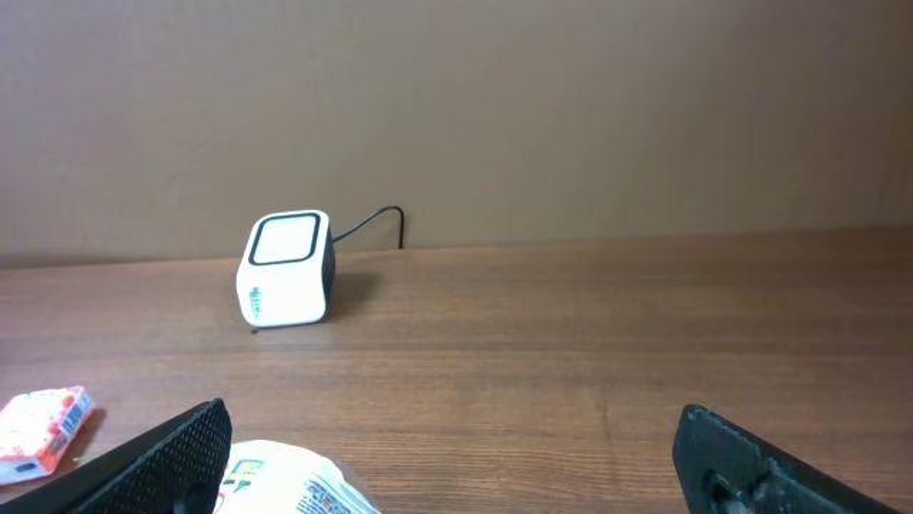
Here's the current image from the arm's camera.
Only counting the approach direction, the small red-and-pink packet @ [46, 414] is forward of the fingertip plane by 198 mm.
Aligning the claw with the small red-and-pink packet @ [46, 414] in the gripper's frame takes 316 mm left and 189 mm down.
